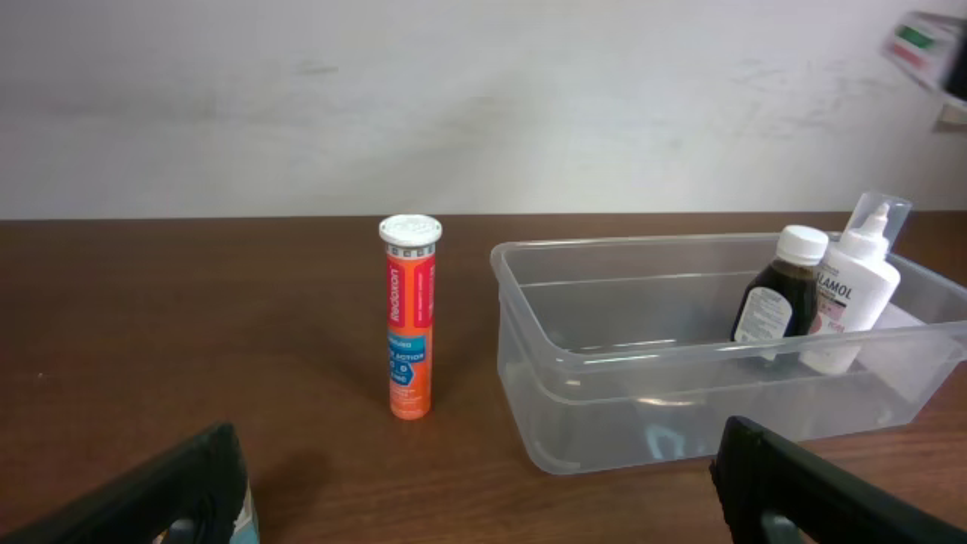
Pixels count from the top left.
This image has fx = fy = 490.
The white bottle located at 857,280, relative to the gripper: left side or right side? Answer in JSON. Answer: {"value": "right"}
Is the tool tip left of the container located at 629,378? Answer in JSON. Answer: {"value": true}
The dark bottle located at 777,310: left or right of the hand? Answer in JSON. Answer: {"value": "right"}
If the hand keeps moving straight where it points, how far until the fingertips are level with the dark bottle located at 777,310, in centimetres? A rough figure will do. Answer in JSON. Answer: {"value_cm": 25}
